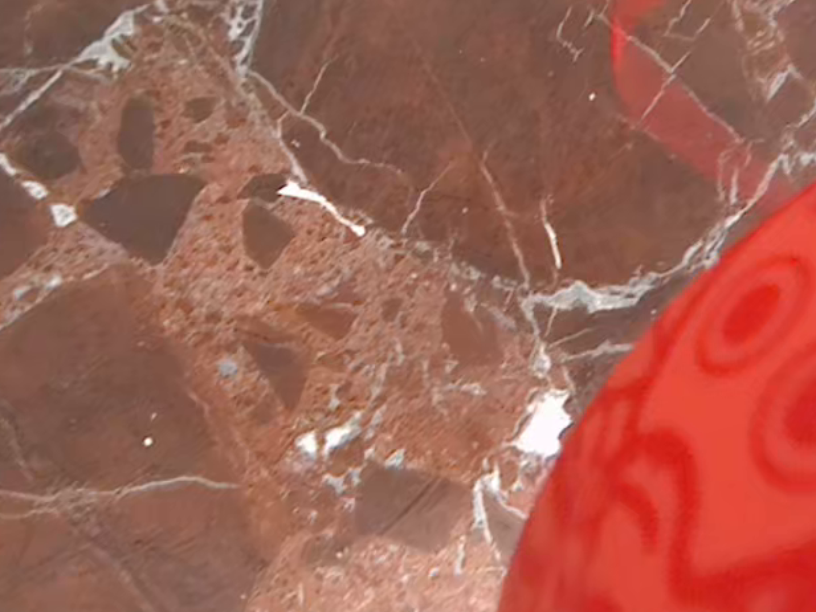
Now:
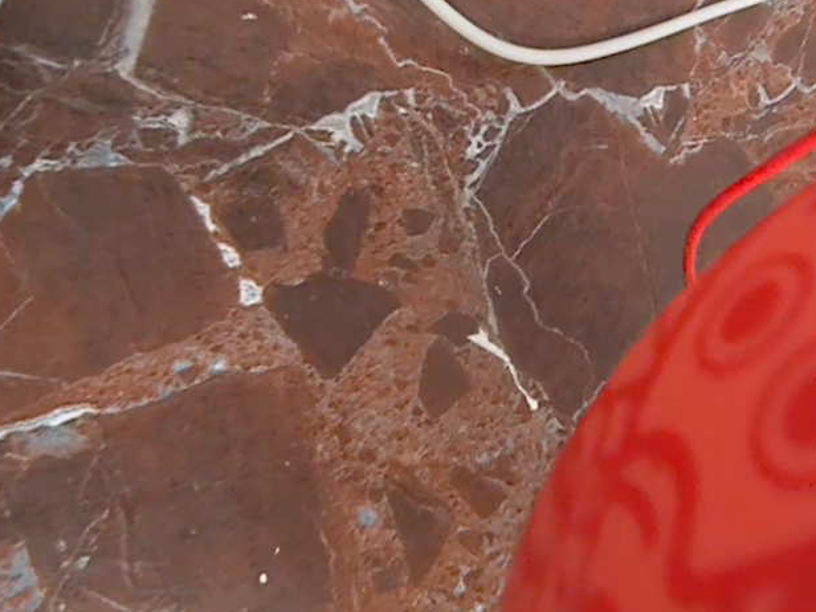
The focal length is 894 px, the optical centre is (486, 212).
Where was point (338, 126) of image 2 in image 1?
[101, 52]
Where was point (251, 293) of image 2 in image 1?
[64, 214]
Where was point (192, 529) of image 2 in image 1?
[72, 419]
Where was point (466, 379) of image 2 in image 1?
[288, 228]
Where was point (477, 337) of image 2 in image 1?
[287, 189]
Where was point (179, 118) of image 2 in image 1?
out of view
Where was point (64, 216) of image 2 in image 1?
out of view
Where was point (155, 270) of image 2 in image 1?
out of view
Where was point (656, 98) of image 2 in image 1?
out of view
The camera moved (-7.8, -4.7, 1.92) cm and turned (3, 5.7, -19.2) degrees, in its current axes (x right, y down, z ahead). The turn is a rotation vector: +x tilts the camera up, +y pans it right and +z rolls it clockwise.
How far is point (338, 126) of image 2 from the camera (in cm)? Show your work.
In image 1: (101, 52)
Lens distortion: small, but non-square pixels can throw off triangulation
Depth by eye ≈ 22.4 cm
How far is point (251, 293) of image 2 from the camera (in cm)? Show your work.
In image 1: (64, 214)
Lens distortion: small
With the camera's turn undone = (64, 214) rotated by (-3, -5.7, 19.2) degrees = (-31, 100)
Shift in x = -31 − 251 = -282 px
Pixels from centre = -31 − 486 = -517 px
Depth = (focal length × move right − pixels from centre × move ahead) ÷ shift = (894 × (-7.8) − (-517) × 1.92) ÷ (-282) = (-6973.2 − (-992.64)) ÷ (-282) = -5980.56 ÷ (-282) = 21.2 cm
